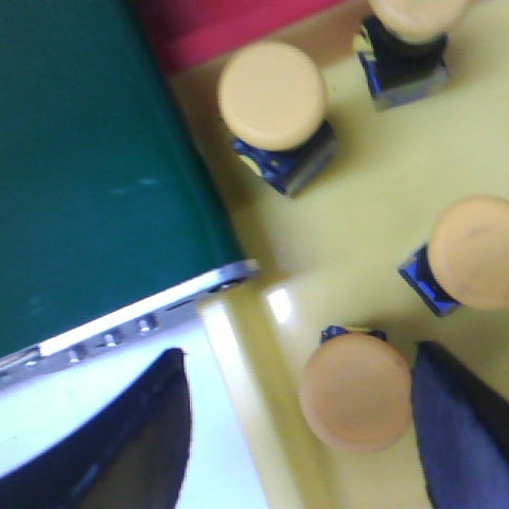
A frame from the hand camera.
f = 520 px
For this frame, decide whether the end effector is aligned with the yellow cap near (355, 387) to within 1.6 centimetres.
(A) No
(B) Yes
(A) No
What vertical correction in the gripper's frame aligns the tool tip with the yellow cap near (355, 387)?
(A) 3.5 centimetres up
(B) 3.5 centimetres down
(B) 3.5 centimetres down
